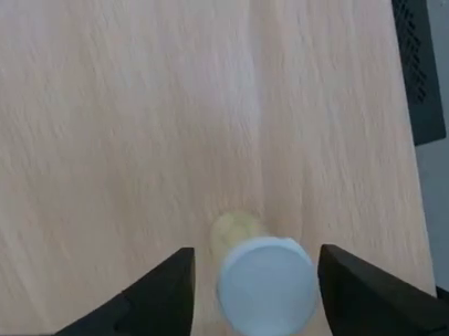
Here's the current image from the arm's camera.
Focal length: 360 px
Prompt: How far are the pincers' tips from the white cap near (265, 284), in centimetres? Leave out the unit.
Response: 1.8

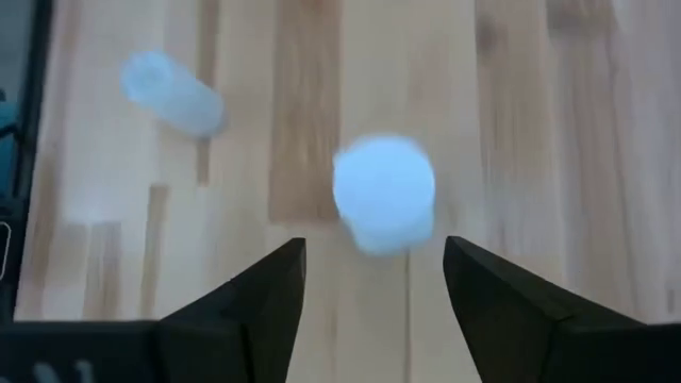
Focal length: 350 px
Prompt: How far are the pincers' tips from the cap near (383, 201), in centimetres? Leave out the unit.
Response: 2.9

